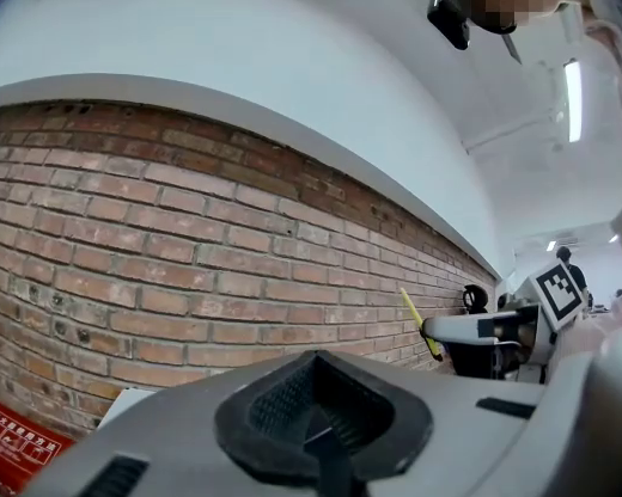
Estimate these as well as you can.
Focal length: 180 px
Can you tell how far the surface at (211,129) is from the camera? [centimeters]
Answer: around 43.0 centimeters
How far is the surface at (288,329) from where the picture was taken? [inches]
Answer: around 17.9 inches
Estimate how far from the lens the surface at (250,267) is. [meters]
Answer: around 0.435 meters
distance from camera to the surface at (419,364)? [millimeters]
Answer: around 728 millimeters
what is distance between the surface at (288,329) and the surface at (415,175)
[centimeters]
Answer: around 76.5 centimeters
